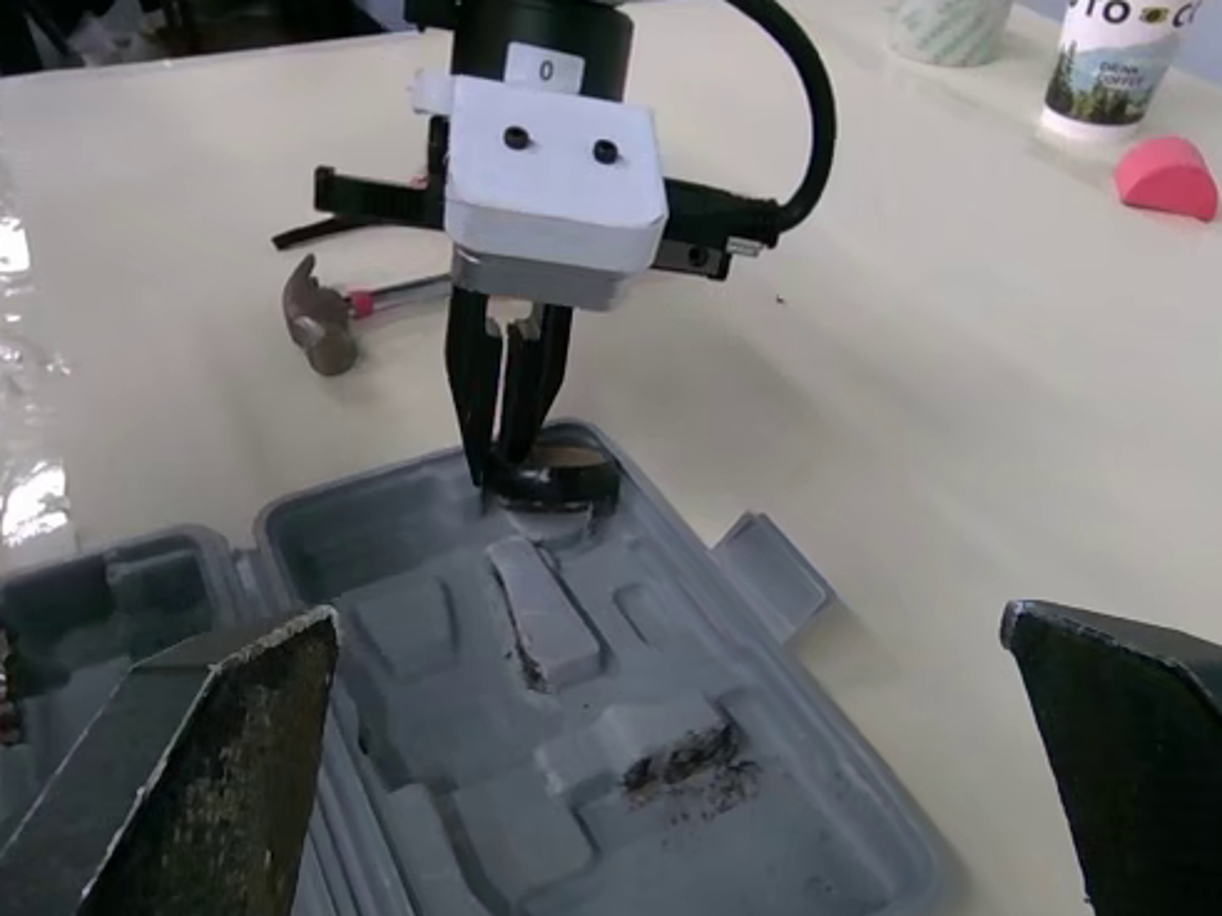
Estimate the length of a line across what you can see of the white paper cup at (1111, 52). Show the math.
Physical size ≈ 5.7 cm
Edge pixels: (1061, 40), (1167, 66)
Apparent size = √((1167 − 1061)² + (66 − 40)²) = 109 px
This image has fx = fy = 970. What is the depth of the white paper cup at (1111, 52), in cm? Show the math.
Distance = focal length × physical size ÷ apparent size = 970 × 5.7 ÷ 109 = 50.7 cm
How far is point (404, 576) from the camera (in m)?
0.296
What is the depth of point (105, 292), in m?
0.438
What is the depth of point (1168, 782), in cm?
7.4
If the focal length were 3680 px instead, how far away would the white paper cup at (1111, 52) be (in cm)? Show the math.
Distance = focal length × physical size ÷ apparent size = 3680 × 5.7 ÷ 109 = 192.4 cm
